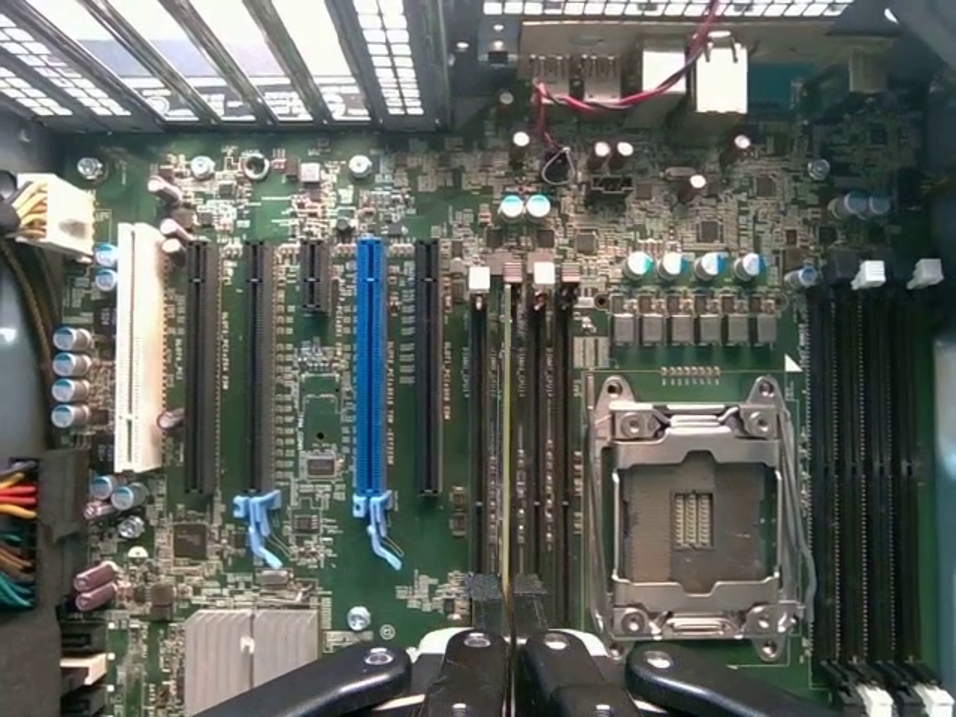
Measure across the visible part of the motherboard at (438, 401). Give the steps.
Real size: about 31.8 cm
Edge pixels: (54, 412), (930, 388)
Size in pixels = sqrt((930 - 54)^2 + (412 - 388)^2) = 876 px
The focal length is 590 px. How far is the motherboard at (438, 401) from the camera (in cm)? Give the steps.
Distance from the camera = focal length * real size / size in pixels = 590 * 31.8 / 876 = 21.4 cm
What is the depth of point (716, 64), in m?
0.189
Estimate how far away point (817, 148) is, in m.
0.219
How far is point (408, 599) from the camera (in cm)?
21.3
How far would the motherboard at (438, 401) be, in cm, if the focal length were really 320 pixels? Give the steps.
Distance from the camera = focal length * real size / size in pixels = 320 * 31.8 / 876 = 11.6 cm
